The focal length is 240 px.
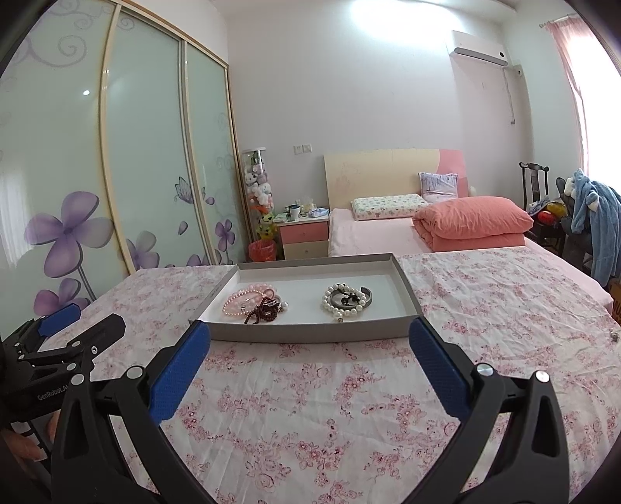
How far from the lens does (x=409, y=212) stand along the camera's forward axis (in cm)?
183.0

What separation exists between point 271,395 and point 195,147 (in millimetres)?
1845

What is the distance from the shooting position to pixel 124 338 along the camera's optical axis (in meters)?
0.319

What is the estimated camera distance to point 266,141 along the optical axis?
2246 mm

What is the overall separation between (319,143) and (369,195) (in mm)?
715

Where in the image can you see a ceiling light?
(392, 15)

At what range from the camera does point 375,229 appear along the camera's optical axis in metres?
1.679

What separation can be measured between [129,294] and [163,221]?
36.42 inches

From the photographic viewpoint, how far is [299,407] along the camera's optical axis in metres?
0.206

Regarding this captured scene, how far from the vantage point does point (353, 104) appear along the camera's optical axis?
2.032 metres

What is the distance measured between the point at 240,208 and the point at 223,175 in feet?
1.417

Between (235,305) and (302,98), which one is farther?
(302,98)

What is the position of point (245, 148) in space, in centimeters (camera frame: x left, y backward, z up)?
(67.7, -228.7, 108.0)

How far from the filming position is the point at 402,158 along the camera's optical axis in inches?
82.71

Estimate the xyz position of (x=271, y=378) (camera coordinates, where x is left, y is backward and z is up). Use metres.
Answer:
(0.044, -0.248, -0.147)

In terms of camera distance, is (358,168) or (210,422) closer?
(210,422)

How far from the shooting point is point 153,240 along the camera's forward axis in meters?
1.165

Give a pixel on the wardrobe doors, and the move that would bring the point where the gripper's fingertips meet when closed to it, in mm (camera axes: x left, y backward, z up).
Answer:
(147,154), offset (953, -953, 604)
